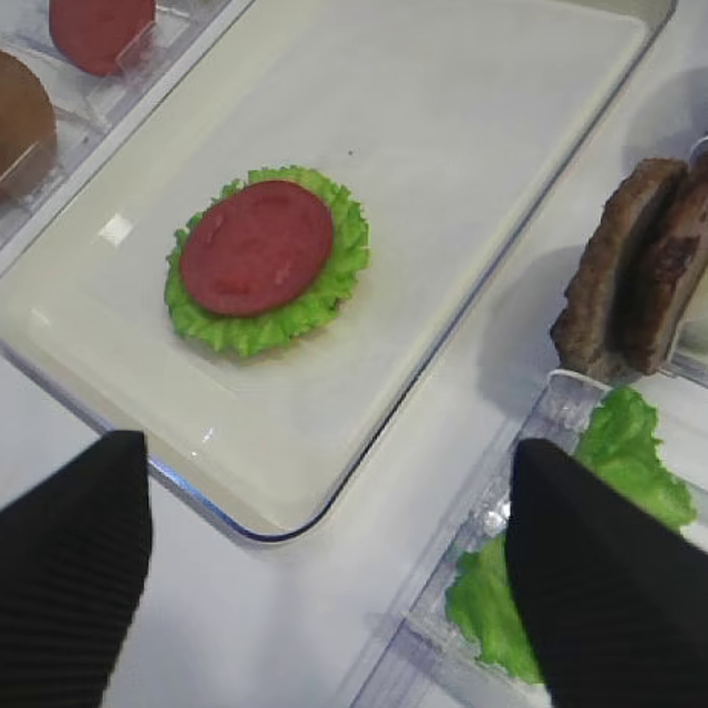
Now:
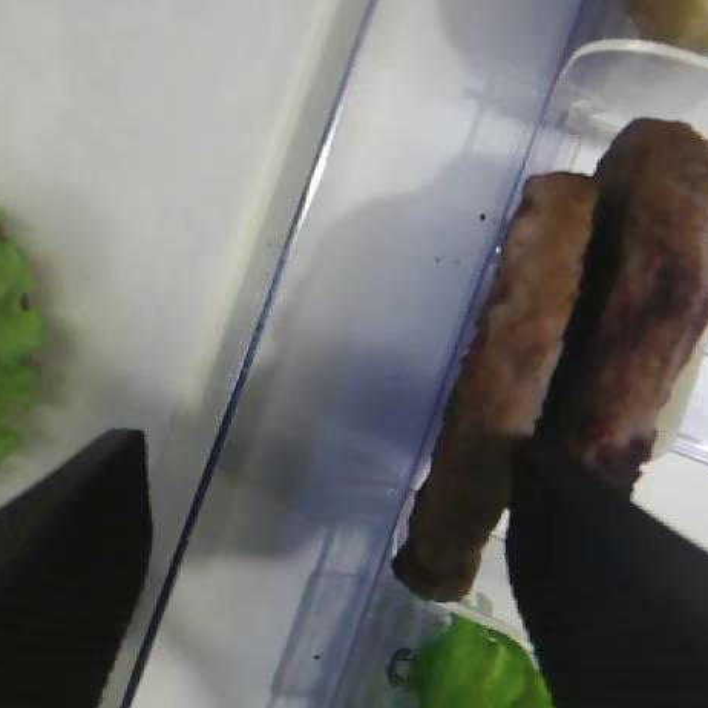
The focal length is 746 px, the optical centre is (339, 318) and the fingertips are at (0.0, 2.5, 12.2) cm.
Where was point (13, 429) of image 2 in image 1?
[336, 310]
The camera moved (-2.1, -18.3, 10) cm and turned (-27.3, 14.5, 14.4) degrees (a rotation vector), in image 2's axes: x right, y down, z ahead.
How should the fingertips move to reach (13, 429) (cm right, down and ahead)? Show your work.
Same point in image 1: (336, 310)
Lens distortion: small
With the camera's turn undone = (336, 310) rotated by (27.3, -14.5, -14.4) degrees = (75, -55)
Parallax in y = -55 − 429 = -484 px
Pixels from centre = -55 − 318 = -373 px
Depth = (focal length × move down − pixels from centre × move ahead) ÷ parallax = (746 × (-18.3) − (-373) × 10) ÷ (-484) = (-13651.8 − (-3730)) ÷ (-484) = -9921.8 ÷ (-484) = 20.5 cm
Right of the camera = (x − centre x) × depth ÷ focal length = (13 − 339) × 20.5 ÷ 746 = -9.0 cm
Down from the camera = (y − centre y) × depth ÷ focal length = (429 − 318) × 20.5 ÷ 746 = 3.1 cm
Offset = (right, down, depth) − fingertips = (-9.0, 3.1, 20.5) − (0.0, 2.5, 12.2) = (-9.0, 0.6, 8.3) cm
Between the fingers? no
